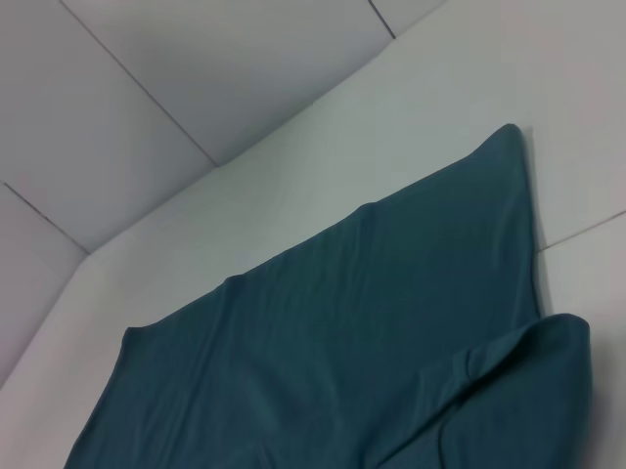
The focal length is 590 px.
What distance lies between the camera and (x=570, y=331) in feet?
1.01

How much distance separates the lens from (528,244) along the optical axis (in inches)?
15.65

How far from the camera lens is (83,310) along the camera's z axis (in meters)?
1.00

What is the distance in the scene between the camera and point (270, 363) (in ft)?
1.66

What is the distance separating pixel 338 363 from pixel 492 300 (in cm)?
12.6

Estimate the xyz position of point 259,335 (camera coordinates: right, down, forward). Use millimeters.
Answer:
(-55, 92, 551)

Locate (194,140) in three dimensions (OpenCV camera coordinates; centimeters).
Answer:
(-21.8, -16.9, 104.0)

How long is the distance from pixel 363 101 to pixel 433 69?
12.0 centimetres

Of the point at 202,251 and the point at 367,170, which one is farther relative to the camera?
the point at 202,251

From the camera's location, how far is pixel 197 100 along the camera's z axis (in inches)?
39.00

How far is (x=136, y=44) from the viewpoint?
37.23 inches

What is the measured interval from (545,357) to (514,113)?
0.28 metres

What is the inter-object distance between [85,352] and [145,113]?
1.358 ft

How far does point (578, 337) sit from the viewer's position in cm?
30.3

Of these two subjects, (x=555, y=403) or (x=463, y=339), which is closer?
(x=555, y=403)

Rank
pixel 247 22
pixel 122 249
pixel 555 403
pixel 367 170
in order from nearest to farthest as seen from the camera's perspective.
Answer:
pixel 555 403, pixel 367 170, pixel 247 22, pixel 122 249

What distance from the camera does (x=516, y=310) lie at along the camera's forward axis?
1.194 feet

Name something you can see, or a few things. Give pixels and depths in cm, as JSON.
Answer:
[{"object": "grey panelled wall", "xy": [197, 79], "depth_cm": 96.8}]
